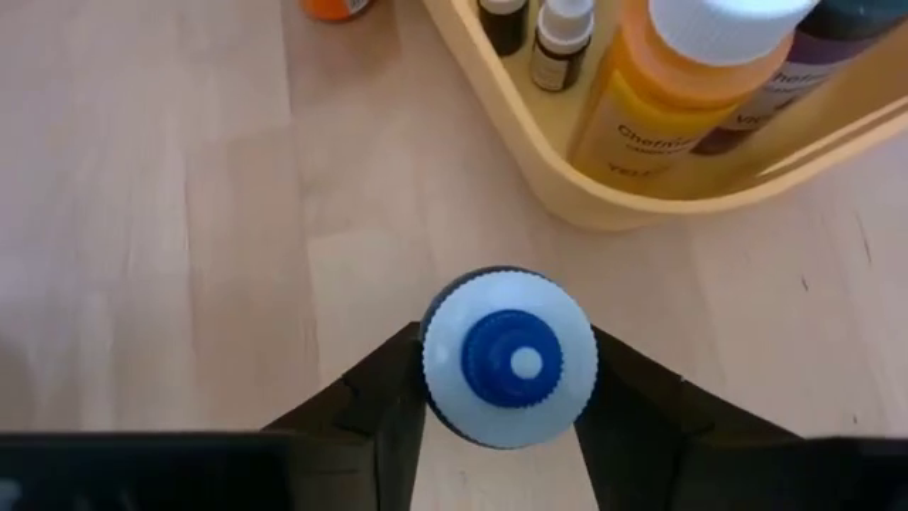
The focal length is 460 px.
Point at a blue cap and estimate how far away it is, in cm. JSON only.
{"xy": [512, 359], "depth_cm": 6.7}
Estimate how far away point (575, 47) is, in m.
0.15
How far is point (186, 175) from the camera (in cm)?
18.2
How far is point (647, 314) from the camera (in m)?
0.16
